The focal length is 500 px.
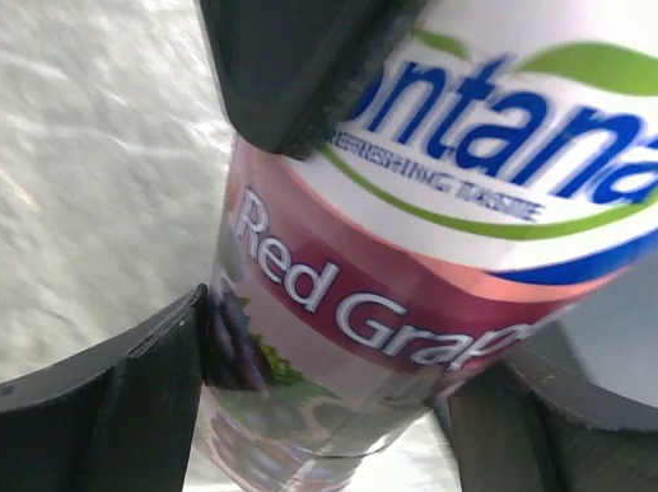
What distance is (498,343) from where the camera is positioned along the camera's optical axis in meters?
0.077

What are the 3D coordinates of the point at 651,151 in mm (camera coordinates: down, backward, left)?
(-10, -50, -33)

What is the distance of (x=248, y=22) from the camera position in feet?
0.198

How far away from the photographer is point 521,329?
0.241 ft

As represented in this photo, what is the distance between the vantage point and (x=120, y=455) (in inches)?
3.59

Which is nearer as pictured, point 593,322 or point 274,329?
point 274,329

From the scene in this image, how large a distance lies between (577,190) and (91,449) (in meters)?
0.081

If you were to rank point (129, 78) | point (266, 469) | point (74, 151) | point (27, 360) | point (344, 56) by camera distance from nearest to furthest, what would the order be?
point (344, 56) → point (266, 469) → point (27, 360) → point (74, 151) → point (129, 78)

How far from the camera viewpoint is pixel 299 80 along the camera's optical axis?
57 millimetres

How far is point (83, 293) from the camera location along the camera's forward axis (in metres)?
0.309

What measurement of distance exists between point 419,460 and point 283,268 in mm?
278

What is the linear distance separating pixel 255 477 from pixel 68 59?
0.331m

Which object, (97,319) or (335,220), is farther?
(97,319)

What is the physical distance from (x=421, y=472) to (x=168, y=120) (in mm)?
294

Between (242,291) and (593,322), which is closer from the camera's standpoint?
(242,291)

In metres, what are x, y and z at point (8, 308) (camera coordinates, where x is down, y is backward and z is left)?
(0.037, -0.298, 0.188)

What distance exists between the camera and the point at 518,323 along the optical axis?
7.1cm

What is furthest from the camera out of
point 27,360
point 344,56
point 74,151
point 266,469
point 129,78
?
point 129,78

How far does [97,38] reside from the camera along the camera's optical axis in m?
0.368

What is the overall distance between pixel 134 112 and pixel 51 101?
0.176 feet

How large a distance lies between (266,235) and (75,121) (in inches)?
12.62

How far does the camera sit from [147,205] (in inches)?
13.17

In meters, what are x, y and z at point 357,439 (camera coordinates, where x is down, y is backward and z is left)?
(0.045, -0.114, -0.007)
